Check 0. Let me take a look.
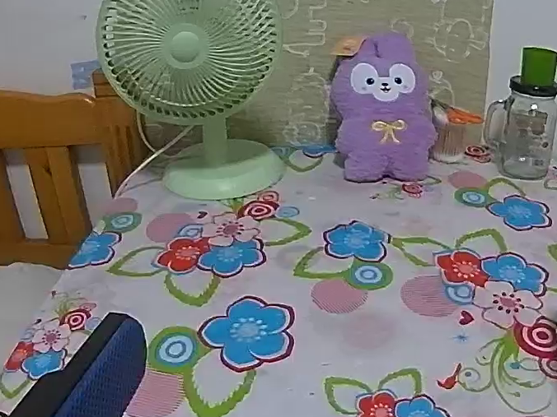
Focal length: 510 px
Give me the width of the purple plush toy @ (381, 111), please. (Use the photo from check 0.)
Roughly 13.3 centimetres.
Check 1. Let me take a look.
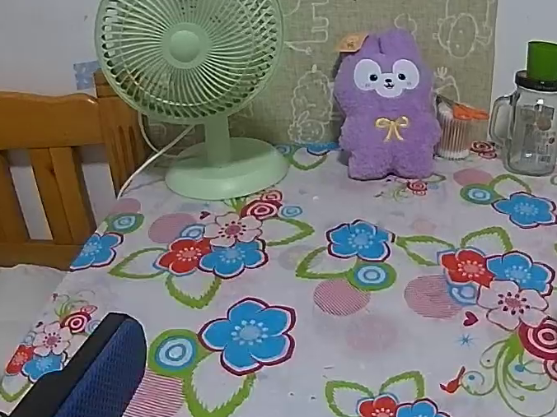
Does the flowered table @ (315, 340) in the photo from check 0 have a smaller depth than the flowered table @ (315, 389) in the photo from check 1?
No.
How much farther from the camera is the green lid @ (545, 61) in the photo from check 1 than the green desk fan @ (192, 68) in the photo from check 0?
11.3 centimetres.
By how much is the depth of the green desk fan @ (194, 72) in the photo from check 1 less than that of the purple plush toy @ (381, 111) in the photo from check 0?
15.6 centimetres.
